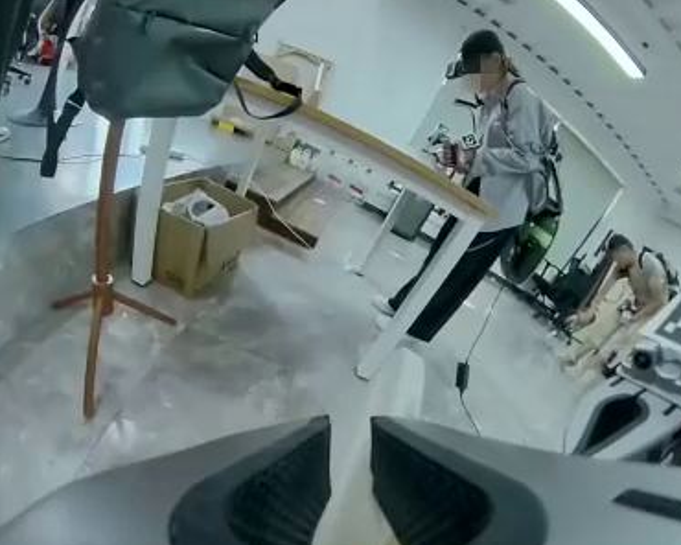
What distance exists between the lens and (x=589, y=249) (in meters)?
3.73

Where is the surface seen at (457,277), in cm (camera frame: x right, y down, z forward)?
(51.4, 1.9, 116.3)

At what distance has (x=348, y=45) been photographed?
9.158 ft

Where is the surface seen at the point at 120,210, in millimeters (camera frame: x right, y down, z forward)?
(-772, -220, 824)

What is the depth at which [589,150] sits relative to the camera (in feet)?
10.05

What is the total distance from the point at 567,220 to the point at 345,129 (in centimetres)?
467.4

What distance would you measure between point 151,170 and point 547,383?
8.297 feet

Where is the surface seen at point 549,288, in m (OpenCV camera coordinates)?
(2.987, 0.211, 3.394)

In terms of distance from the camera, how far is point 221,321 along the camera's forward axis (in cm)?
96.8

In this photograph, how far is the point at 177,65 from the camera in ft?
1.09

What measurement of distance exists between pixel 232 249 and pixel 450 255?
81.6 cm

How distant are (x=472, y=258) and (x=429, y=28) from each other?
3.28 metres

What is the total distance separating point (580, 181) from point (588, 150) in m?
0.49

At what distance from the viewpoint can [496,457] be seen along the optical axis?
0.199 ft

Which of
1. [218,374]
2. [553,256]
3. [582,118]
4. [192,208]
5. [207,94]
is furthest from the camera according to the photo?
[553,256]

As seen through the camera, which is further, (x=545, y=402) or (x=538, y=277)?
(x=538, y=277)

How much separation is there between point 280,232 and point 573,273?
3.74 m

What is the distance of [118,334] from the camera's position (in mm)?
711

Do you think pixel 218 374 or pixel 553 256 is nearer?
pixel 218 374

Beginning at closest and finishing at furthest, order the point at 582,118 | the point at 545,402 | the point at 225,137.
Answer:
the point at 545,402, the point at 225,137, the point at 582,118

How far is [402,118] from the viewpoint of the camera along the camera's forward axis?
316.7 cm

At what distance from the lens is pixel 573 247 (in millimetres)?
3790
